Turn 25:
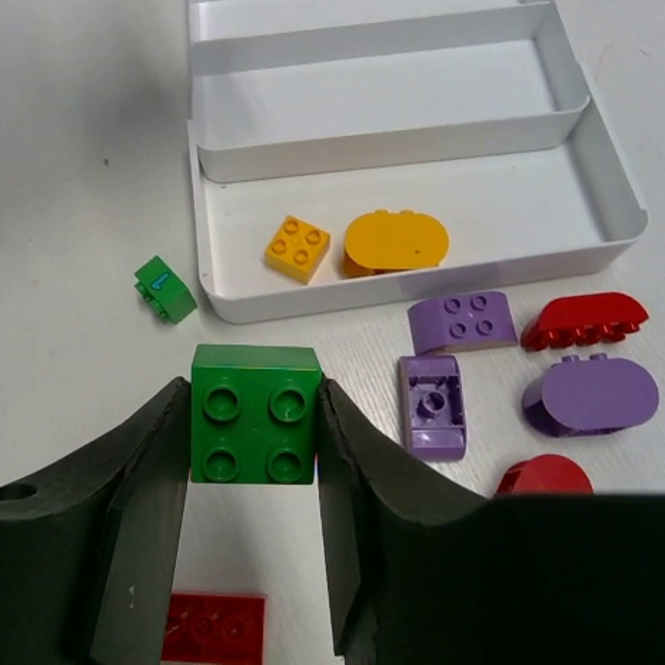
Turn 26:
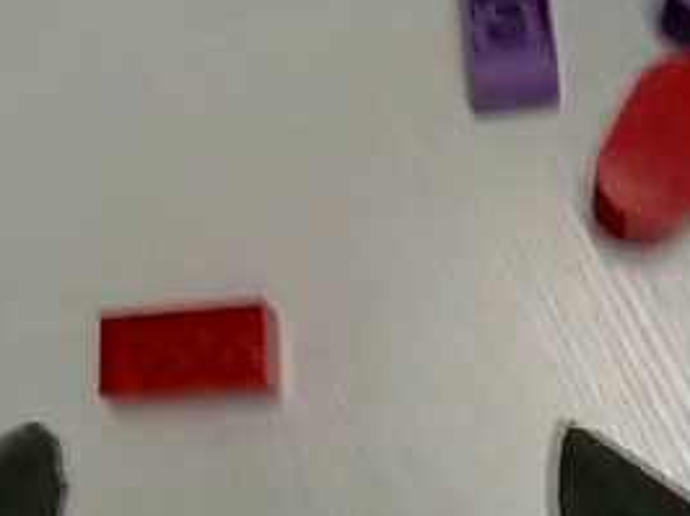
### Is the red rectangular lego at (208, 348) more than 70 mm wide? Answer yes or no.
No

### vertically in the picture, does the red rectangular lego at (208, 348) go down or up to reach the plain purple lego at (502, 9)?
Up

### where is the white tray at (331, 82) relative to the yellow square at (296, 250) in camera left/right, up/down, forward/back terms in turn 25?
Right: 28 mm, up: 139 mm, forward: 72 mm

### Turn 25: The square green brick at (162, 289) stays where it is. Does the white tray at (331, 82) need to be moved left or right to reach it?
Left

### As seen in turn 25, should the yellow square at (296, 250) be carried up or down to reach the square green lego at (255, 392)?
Down

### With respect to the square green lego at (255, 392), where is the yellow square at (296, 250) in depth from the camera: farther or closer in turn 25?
Farther

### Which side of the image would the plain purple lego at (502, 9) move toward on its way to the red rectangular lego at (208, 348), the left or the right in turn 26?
Left

